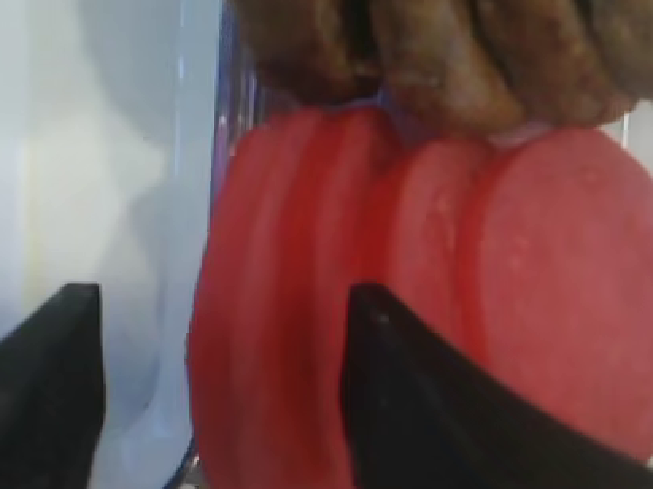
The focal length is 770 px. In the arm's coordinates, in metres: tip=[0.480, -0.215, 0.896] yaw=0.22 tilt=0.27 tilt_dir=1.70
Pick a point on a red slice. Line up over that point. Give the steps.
Red slice: pixel (575, 302)
Where the gripper would land: (224, 329)
Error right in the image ≈ 0.078 m
Error up in the image ≈ -0.005 m, after correcting for the viewing angle (in raw pixels, the point is above the landing spot)
Image right, in the arm's axes = (cos(yaw), sin(yaw)) = (cos(0.22), sin(0.22)) = (0.976, 0.218)
Image up, in the arm's axes = (-sin(yaw), cos(yaw)) = (-0.218, 0.976)
Move = error right · image right + error up · image up = 0.078 · (0.976, 0.218) + (-0.005) · (-0.218, 0.976) = (0.077, 0.012) m
Target = tip + move = (0.480, -0.215) + (0.077, 0.012) = (0.557, -0.203) m
Length of the move = √(0.077² + 0.012²) = 0.078 m
Lined up to begin with (within 0.02 m)? 0.078 ≥ 0.02, so no
